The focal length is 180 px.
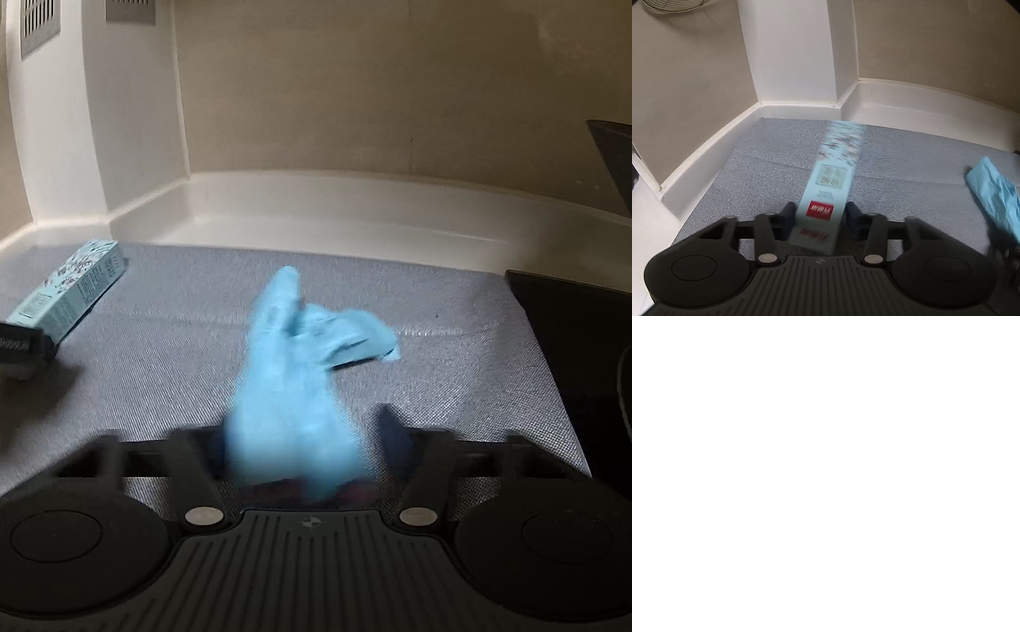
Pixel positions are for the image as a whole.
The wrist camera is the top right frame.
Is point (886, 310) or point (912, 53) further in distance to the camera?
point (912, 53)

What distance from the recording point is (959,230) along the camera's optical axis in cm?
14.0

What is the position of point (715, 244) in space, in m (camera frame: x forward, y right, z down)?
(0.062, -0.047, 0.034)

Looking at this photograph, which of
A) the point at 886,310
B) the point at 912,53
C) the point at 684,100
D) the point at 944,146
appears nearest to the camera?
the point at 886,310

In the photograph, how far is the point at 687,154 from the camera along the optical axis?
188mm

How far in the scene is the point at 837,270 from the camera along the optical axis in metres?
0.06

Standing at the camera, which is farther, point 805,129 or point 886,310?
point 805,129

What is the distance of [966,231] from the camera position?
0.14 metres

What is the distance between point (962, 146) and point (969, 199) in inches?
4.08

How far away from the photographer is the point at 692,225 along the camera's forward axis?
0.512 feet

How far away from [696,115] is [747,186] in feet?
0.40

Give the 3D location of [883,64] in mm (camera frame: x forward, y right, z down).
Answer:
(316, 121, -204)

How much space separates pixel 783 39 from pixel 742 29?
7.9 cm

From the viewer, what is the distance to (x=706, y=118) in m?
0.21

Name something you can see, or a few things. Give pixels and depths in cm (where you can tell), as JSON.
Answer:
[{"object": "grey woven mat", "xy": [768, 165], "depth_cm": 21.4}, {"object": "wire fan guard", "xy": [668, 5]}, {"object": "long pale teal carton", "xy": [826, 194]}]

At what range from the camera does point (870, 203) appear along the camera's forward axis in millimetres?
171

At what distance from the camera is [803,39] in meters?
0.21

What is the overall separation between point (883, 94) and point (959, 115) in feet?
0.64
